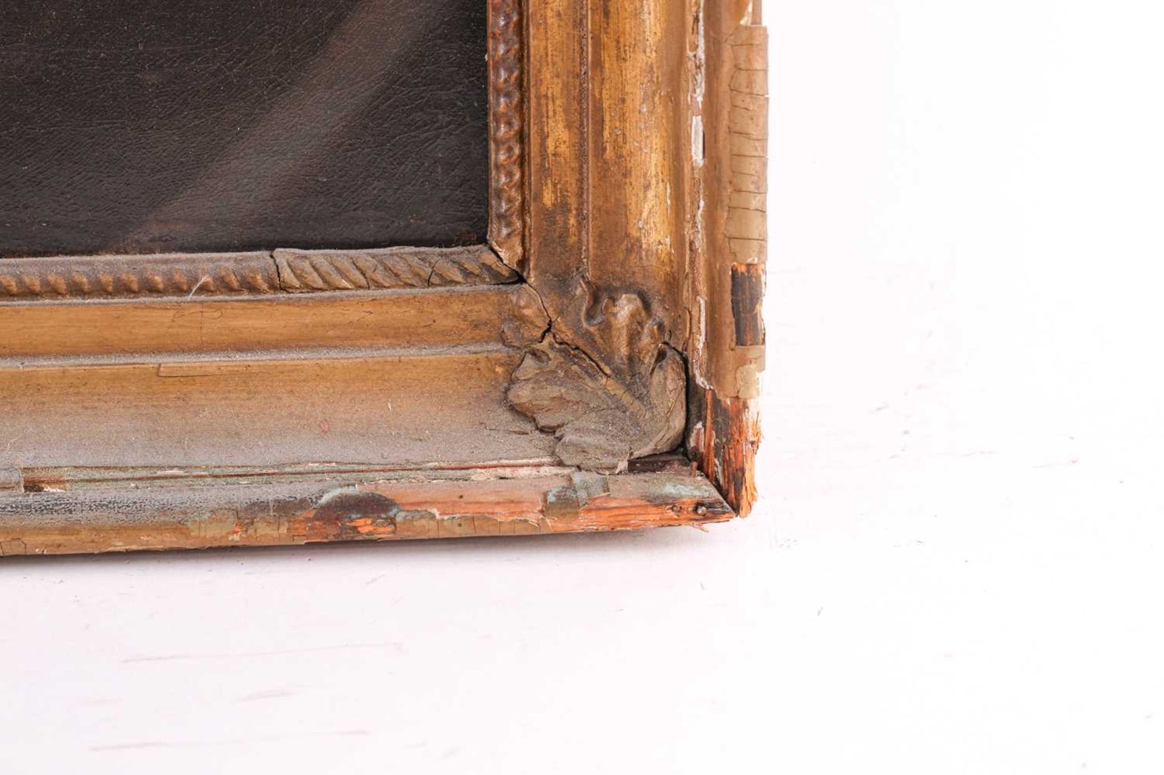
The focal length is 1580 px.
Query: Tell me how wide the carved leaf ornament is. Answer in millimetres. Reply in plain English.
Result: The real width of the carved leaf ornament is roughly 54 mm.
